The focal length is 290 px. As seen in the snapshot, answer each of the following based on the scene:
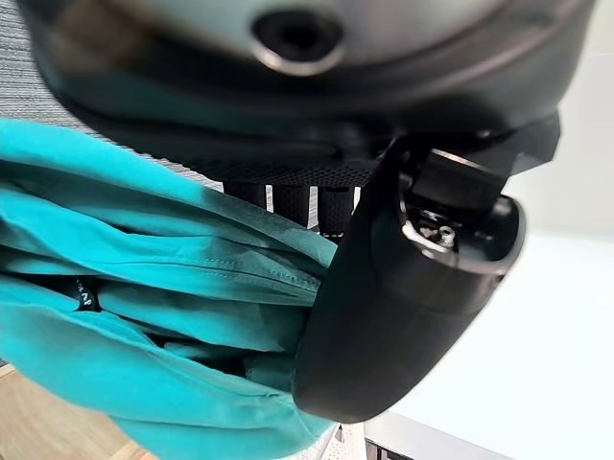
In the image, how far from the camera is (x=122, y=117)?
5.3 centimetres

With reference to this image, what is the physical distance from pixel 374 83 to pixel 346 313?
5.6 cm

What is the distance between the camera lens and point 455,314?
0.224 feet

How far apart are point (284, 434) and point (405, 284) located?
9.7 centimetres

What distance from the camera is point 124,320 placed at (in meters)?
0.107

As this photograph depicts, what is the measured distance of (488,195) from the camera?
0.062 meters

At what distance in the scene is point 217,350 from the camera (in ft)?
0.362

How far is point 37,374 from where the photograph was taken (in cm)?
11.2

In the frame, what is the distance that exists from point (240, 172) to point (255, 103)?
38 millimetres

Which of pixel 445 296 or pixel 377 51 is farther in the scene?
pixel 445 296

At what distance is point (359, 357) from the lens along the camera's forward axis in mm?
83

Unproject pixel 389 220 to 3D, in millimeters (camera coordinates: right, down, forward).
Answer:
(15, -5, 64)

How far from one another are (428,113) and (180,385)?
118 millimetres

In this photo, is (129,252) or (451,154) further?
(129,252)

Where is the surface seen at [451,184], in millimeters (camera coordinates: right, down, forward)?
(28, -12, 61)

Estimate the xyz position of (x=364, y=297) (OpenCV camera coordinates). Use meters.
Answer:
(0.011, 0.014, 0.073)

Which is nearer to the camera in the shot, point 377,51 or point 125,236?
point 377,51

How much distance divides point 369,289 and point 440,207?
25 millimetres

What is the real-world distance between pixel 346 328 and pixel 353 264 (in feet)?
0.065

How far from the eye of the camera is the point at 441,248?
0.205 feet

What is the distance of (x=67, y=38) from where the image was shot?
42 millimetres

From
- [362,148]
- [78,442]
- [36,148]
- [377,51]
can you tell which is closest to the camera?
[377,51]

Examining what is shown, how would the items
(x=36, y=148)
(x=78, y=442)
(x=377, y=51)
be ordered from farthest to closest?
(x=78, y=442) → (x=36, y=148) → (x=377, y=51)
